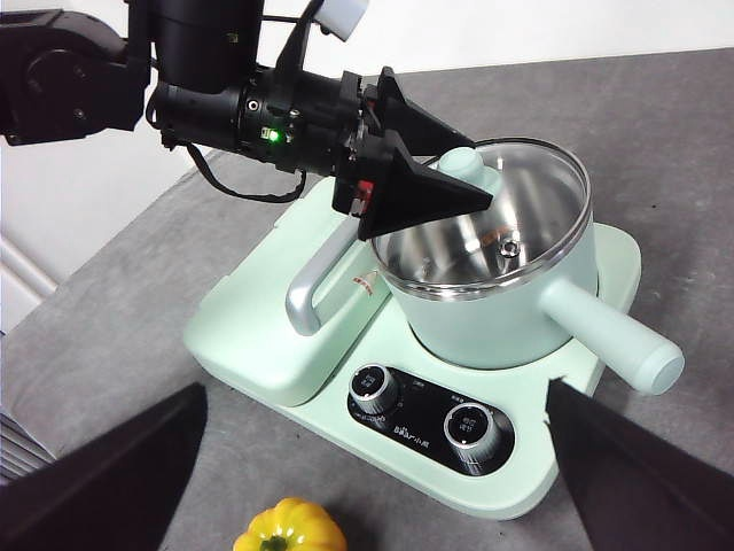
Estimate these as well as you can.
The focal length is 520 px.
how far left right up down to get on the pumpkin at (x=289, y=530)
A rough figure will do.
6 centimetres to the left / 22 centimetres down
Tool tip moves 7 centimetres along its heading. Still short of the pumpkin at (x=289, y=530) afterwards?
Yes
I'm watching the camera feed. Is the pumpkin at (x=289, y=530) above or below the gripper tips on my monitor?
Below
